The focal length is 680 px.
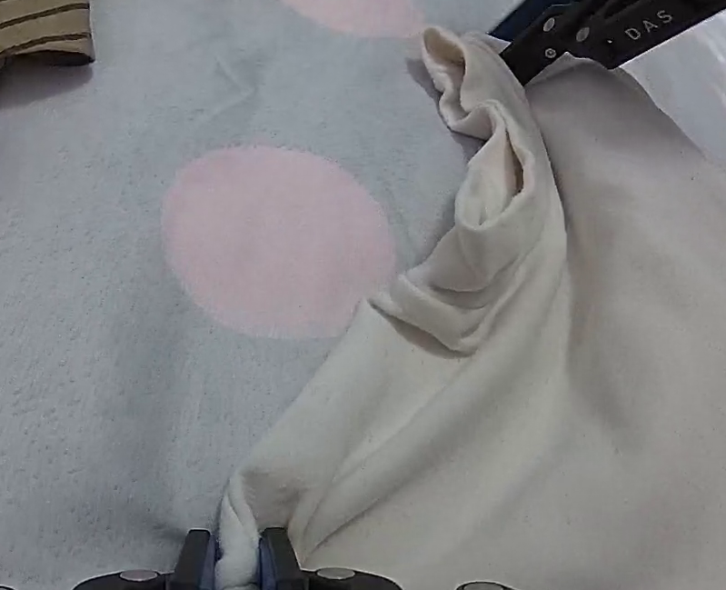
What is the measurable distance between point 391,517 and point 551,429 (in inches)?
2.47

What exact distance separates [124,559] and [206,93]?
15.6 cm

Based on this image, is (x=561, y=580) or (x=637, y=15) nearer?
(x=561, y=580)

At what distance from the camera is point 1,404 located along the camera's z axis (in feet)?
0.467

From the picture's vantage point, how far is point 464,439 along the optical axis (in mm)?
186

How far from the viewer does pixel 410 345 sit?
0.194 metres

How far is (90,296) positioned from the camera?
167 mm

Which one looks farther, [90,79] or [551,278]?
[551,278]

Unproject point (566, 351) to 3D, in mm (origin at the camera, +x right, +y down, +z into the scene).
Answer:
(68, 17, 220)

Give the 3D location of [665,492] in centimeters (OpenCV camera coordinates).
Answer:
(9.3, 5.5, 18.4)

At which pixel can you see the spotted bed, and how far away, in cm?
(55, 324), 15.9 cm

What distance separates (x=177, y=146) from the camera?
0.205m

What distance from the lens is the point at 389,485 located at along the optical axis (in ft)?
0.550

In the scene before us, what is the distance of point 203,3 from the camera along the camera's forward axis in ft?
0.824

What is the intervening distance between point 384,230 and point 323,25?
0.360 feet

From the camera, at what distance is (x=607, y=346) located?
0.218 m

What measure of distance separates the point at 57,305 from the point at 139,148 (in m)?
0.062

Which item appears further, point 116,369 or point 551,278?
point 551,278
